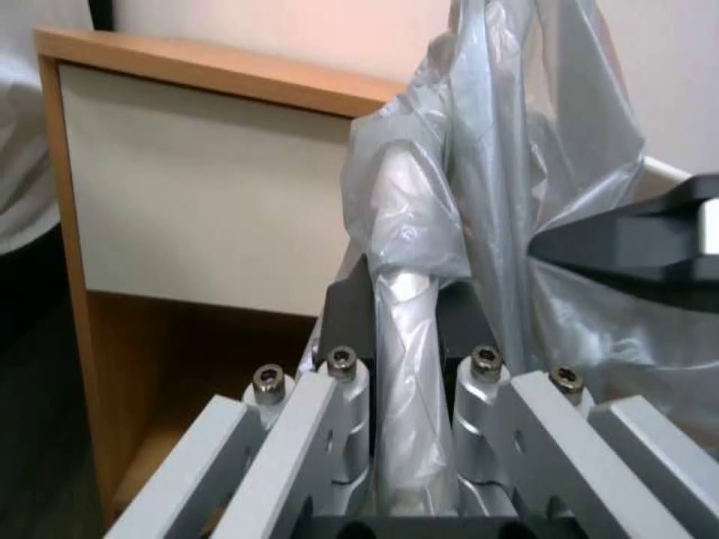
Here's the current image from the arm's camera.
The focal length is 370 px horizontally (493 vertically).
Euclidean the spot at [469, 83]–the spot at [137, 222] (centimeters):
29.0
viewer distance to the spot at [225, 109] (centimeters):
28.4
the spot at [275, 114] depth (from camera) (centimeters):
28.7
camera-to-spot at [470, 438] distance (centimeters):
9.3
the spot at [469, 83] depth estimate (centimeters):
12.5
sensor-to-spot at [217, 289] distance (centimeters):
33.2
